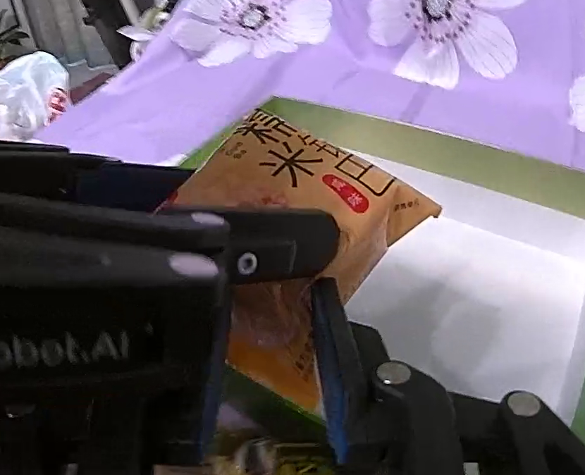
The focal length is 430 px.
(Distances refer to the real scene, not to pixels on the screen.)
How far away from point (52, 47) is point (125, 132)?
2.02 meters

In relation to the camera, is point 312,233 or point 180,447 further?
point 312,233

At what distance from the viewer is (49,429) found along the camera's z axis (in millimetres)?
65

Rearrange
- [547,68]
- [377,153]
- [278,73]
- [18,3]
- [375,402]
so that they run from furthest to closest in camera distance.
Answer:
[18,3] > [278,73] > [547,68] > [377,153] > [375,402]

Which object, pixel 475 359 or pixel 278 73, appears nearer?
pixel 475 359

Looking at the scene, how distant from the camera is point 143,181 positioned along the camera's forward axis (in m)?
0.14

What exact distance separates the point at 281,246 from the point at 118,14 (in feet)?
4.63

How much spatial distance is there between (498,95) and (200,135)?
33.7cm

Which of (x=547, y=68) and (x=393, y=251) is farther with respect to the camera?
(x=547, y=68)

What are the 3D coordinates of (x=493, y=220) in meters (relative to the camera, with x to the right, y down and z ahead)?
(0.141, -0.009, 0.282)

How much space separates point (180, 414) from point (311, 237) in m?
0.06

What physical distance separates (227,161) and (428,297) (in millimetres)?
177

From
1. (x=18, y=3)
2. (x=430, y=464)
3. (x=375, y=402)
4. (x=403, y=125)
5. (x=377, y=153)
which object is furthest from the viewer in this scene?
(x=18, y=3)

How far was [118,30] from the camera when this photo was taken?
4.024 ft

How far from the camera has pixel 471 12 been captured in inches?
16.81

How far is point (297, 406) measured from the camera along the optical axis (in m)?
0.15

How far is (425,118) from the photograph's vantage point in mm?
412

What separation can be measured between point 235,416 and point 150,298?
159 millimetres

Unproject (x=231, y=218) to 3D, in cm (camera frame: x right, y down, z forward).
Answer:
(-1.4, -0.4, 9.7)

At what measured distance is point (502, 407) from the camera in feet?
0.24

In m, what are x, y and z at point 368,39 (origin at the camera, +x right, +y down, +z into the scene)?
(0.106, -0.264, 0.536)

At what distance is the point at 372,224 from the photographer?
0.13 metres

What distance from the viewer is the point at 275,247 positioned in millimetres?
101
